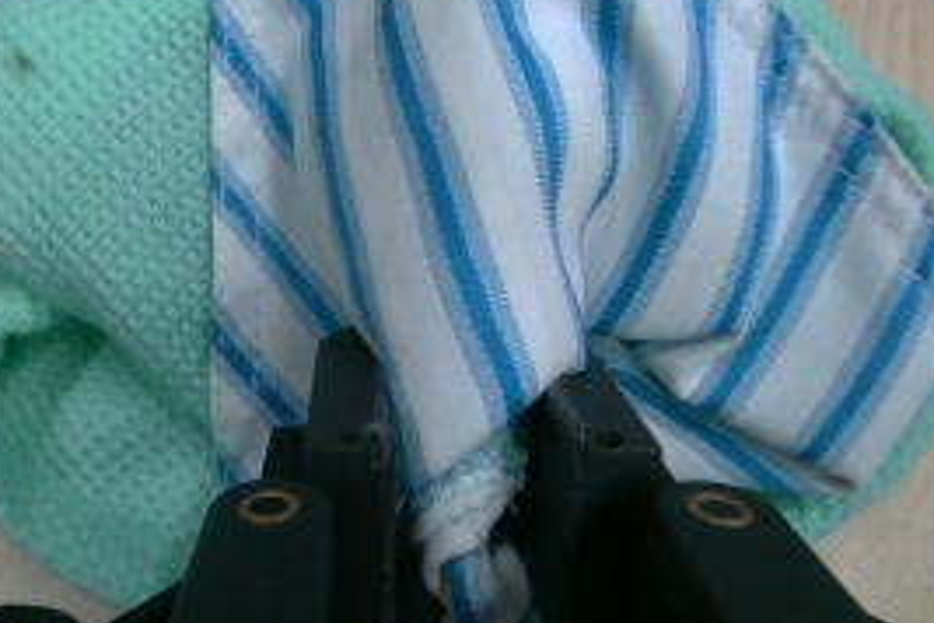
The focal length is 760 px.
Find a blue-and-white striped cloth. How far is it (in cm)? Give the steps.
Pixel: (554, 159)
Edges: (214, 390), (813, 50)
Apparent size = √((813 - 214)² + (390 - 50)²) = 689 px
True size ≈ 8.5 cm
Depth = focal length · true size / apparent size = 760 · 8.5 / 689 = 9.4 cm
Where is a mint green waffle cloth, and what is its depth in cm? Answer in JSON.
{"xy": [29, 141], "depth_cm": 9.5}
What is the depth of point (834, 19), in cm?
15.2
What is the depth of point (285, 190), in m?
0.10
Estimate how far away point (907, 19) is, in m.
0.15
